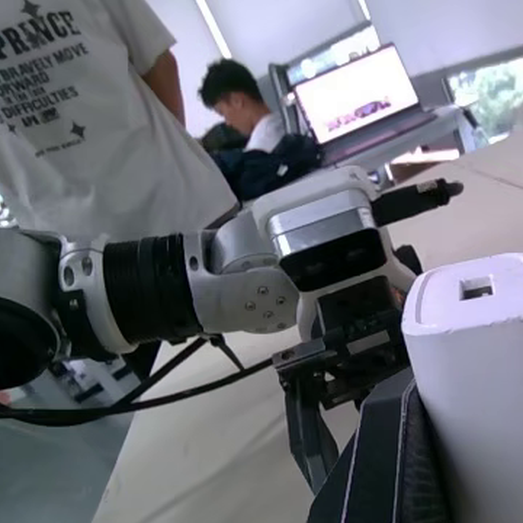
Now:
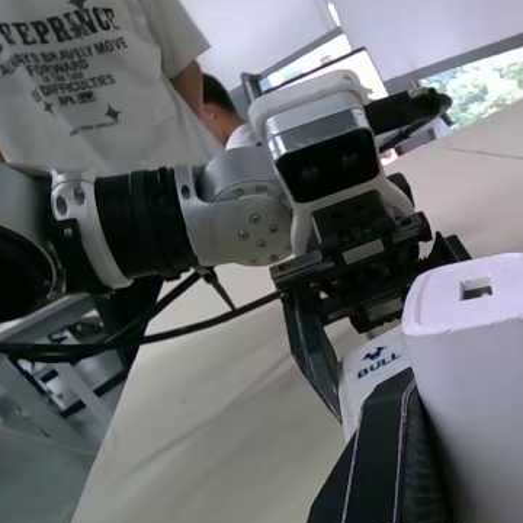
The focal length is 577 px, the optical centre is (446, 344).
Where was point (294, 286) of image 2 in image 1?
[296, 375]
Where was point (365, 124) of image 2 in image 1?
[370, 223]
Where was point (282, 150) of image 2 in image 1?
[285, 250]
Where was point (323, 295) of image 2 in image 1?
[328, 377]
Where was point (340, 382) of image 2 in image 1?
hidden
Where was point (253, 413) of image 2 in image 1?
[255, 475]
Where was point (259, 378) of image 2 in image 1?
[263, 432]
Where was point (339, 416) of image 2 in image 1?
hidden
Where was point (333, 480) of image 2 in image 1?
on the gripper
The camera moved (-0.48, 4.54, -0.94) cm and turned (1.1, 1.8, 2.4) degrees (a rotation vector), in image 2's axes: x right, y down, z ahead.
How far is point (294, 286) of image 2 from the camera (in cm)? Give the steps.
Match in image 1: (296, 375)
Lens distortion: small
Without the rotation = (296, 375) rotated by (-1.1, -1.8, -2.4) degrees = (278, 393)
Disparity in y = 393 − 286 = 107 px
Pixels from centre = 393 − 344 = 49 px
Depth = (focal length × move down − pixels from centre × move ahead) ÷ disparity = (577 × 4.54 − 49 × (-0.94)) ÷ 107 = (2619.58 − (-46.06)) ÷ 107 = 2665.64 ÷ 107 = 24.9 cm
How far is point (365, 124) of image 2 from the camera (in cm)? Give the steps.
Match in image 1: (370, 223)
Lens distortion: small
Without the rotation = (370, 223) rotated by (-1.1, -1.8, -2.4) degrees = (347, 238)
Disparity in y = 238 − 124 = 114 px
Pixels from centre = 238 − 344 = -106 px
Depth = (focal length × move down − pixels from centre × move ahead) ÷ disparity = (577 × 4.54 − (-106) × (-0.94)) ÷ 114 = (2619.58 − 99.64) ÷ 114 = 2519.94 ÷ 114 = 22.1 cm
